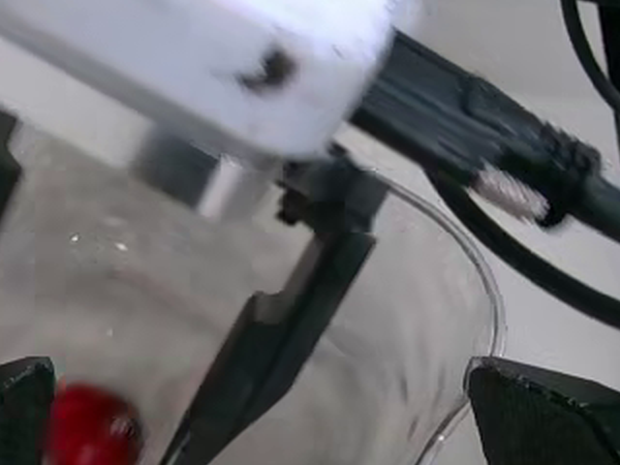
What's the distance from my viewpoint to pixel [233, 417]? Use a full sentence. The scene depth at pixel [233, 417] is 16.7 centimeters.
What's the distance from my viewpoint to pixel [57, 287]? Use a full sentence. The scene depth at pixel [57, 287] is 25.9 centimeters.
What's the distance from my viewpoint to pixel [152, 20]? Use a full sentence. The scene depth at pixel [152, 20] is 8.3 centimeters.
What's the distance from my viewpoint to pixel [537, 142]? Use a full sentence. The scene depth at pixel [537, 142] is 11.7 centimeters.
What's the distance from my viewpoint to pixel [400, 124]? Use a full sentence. The scene depth at pixel [400, 124] is 11.4 centimeters.
